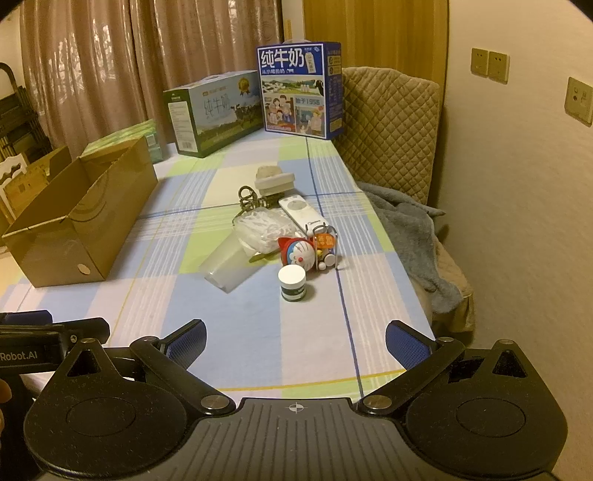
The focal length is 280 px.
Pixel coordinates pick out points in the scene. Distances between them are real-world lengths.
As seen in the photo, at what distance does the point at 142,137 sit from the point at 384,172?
752mm

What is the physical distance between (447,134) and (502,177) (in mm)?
313

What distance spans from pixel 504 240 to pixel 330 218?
0.591 metres

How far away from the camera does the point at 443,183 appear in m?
0.936

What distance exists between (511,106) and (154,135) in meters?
0.997

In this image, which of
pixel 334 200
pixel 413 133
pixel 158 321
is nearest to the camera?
pixel 158 321

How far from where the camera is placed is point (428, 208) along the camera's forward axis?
2.889 ft

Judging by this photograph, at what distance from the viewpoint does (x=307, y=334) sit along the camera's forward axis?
0.956 ft

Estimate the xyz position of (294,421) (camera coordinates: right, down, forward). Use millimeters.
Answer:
(0, 35, 52)

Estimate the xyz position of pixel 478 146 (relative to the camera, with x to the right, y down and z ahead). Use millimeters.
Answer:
(573, -346, 688)

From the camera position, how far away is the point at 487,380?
0.056 metres

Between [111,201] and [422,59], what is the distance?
3.229ft

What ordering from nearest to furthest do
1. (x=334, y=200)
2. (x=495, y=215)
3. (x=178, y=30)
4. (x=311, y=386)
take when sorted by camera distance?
(x=311, y=386) < (x=334, y=200) < (x=495, y=215) < (x=178, y=30)

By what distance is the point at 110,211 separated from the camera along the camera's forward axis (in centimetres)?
39.7

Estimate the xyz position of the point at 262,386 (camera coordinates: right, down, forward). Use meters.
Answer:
(-0.033, 0.128, 0.248)

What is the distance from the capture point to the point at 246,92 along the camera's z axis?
0.721 metres

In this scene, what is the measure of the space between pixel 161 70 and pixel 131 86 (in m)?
0.236

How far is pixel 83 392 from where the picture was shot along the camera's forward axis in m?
0.048

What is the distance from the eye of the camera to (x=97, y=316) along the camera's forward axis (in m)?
0.318

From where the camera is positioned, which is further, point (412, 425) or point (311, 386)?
point (311, 386)

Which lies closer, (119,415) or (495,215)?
(119,415)

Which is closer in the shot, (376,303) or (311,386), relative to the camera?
(311,386)

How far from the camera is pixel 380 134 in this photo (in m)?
0.810
